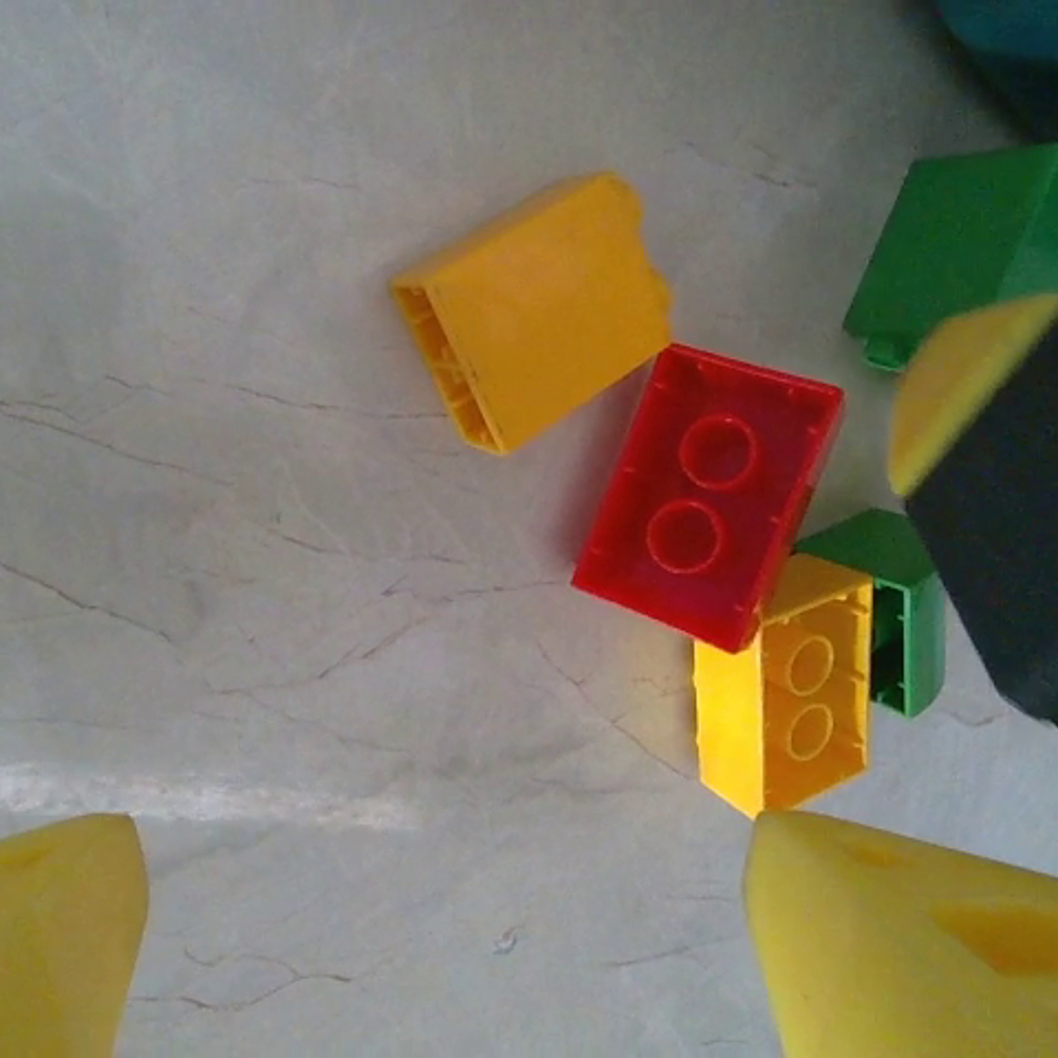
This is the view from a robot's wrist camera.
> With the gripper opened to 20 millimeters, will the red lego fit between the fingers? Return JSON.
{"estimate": false}
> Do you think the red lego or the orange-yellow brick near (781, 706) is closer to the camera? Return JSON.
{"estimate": "red lego"}
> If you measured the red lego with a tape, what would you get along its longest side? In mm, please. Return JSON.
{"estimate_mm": 47}
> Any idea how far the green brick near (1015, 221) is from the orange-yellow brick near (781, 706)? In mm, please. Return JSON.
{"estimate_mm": 103}
